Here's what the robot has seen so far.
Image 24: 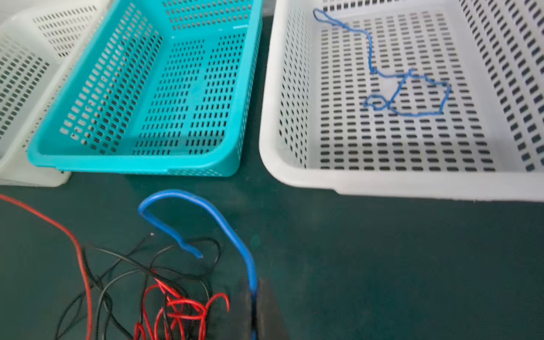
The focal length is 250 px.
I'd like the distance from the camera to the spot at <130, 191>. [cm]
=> 34.4 cm.
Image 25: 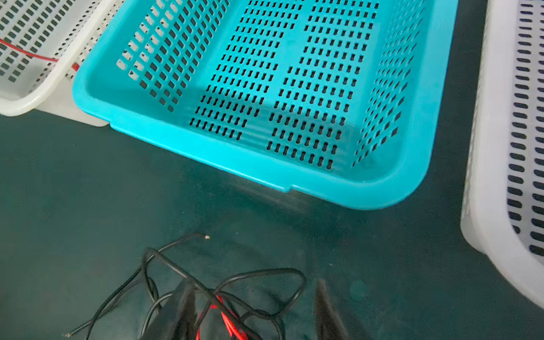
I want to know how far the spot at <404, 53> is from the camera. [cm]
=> 18.3 cm.
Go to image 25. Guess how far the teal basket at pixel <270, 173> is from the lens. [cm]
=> 14.2 cm.
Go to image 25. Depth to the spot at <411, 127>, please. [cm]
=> 13.6 cm.
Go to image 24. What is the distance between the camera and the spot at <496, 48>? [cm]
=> 28.6 cm.
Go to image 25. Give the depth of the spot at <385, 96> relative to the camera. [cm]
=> 19.8 cm.
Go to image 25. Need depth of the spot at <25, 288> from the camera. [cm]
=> 25.3 cm.
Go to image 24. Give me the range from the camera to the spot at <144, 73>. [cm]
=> 41.2 cm.
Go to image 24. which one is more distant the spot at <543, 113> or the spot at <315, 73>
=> The spot at <315, 73>.
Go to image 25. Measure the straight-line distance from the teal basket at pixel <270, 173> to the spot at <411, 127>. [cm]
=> 7.8 cm.
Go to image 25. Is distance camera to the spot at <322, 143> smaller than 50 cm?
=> Yes.
